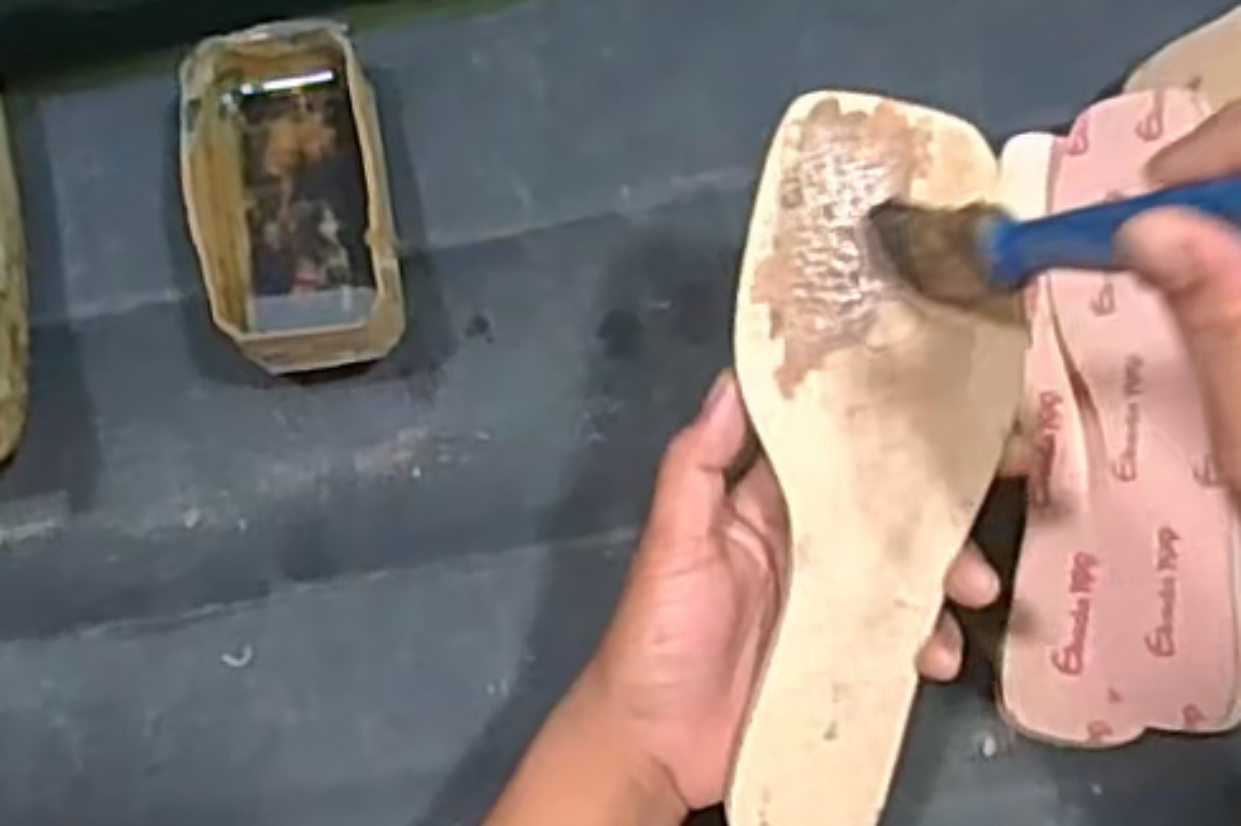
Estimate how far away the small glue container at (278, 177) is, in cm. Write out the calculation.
Opposite edges: (260, 27), (316, 376)
Actual size ≈ 14.5 cm
Apparent size = √((316 − 260)² + (376 − 27)²) = 353 px
Focal length ≈ 1430 px
Depth = focal length × actual size / apparent size = 1430 × 14.5 / 353 = 58.7 cm
